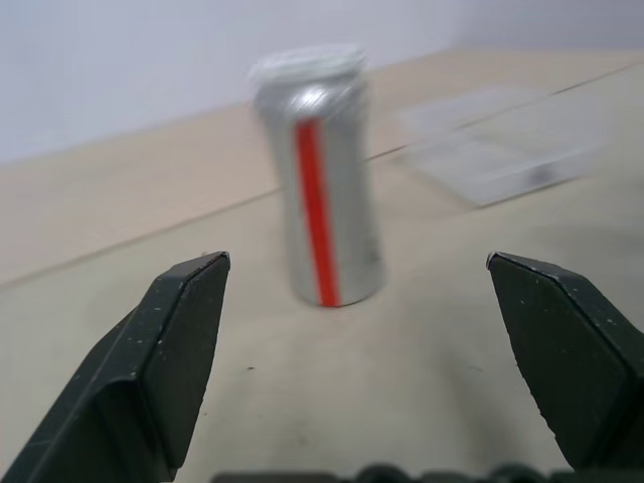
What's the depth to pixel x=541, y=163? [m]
~0.252 m

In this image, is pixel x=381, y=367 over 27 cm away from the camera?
no

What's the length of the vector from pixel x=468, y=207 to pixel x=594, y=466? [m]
~0.177 m

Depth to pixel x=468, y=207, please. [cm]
~22.9 cm

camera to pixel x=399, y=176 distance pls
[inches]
~11.0 in

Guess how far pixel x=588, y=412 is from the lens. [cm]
~6.7 cm

